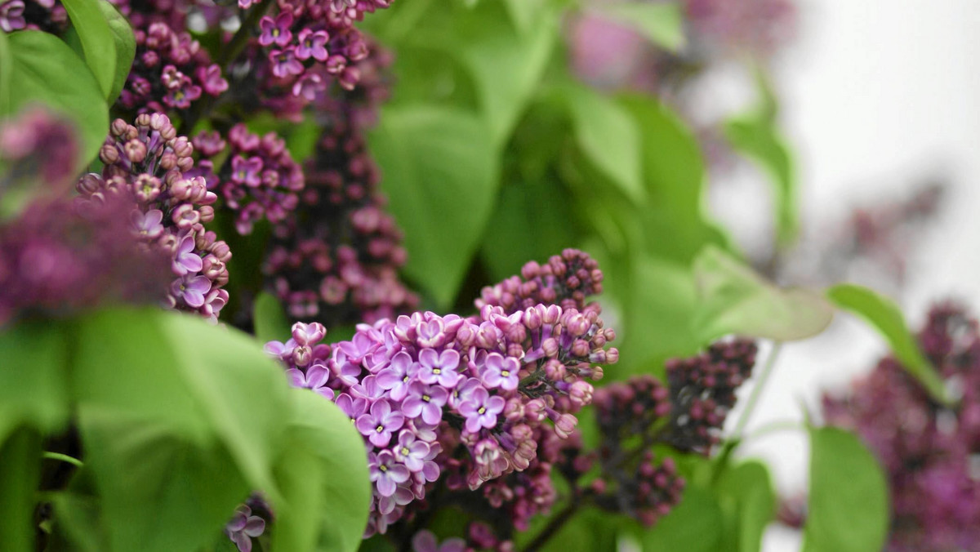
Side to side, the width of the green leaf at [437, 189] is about 5 centimetres.
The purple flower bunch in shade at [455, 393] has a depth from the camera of 44 centimetres.
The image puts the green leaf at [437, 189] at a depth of 65 centimetres.
